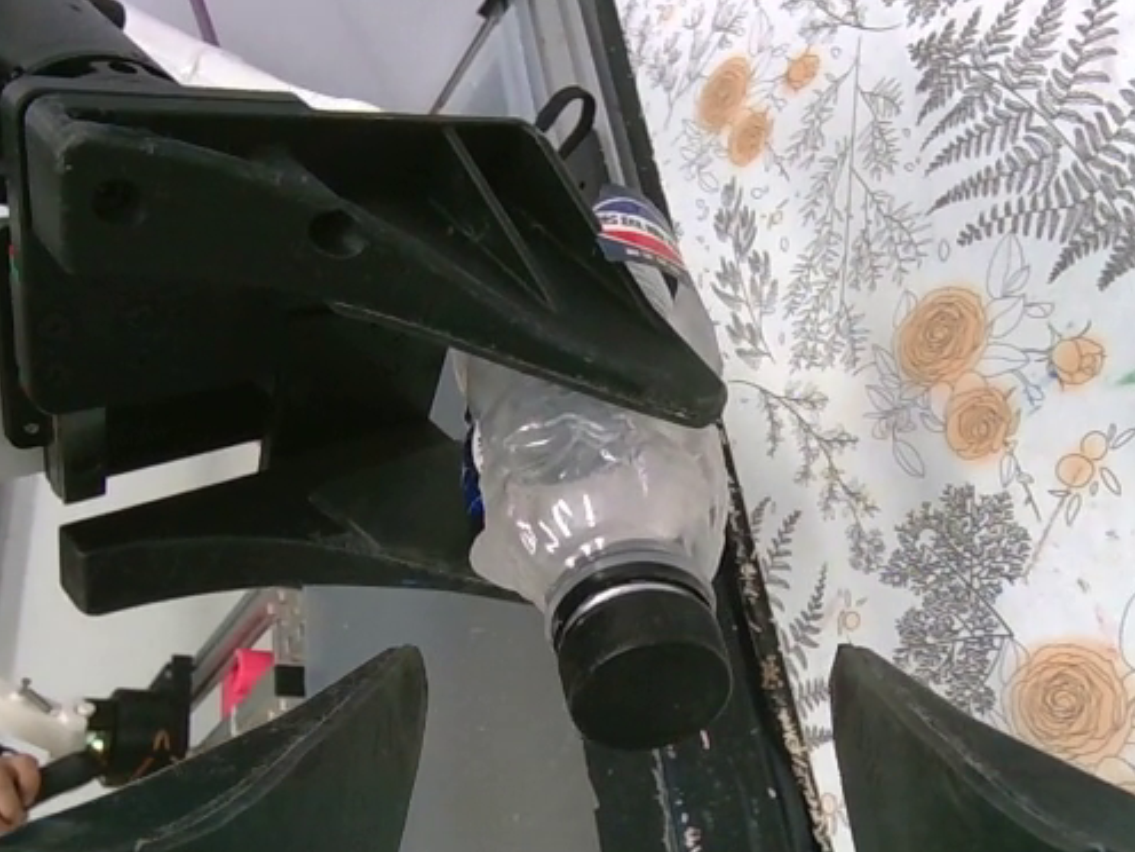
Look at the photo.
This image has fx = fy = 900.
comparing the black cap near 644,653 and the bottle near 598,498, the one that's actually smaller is the black cap.
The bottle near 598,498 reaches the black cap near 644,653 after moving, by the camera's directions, 1cm to the right, 3cm down and 2cm back.
